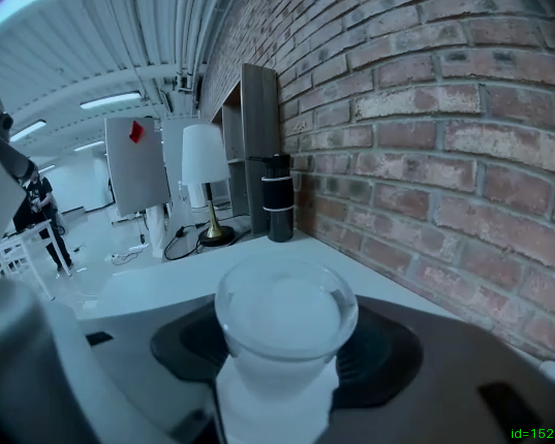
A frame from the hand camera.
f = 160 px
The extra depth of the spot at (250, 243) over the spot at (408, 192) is 0.246 meters.
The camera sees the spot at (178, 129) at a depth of 1.232 meters.
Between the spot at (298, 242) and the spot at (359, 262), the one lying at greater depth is the spot at (298, 242).
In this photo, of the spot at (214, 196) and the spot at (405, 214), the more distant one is the spot at (214, 196).
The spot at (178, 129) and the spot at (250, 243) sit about 1.501 meters from each other.
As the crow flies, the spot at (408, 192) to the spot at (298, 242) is 0.312 meters.
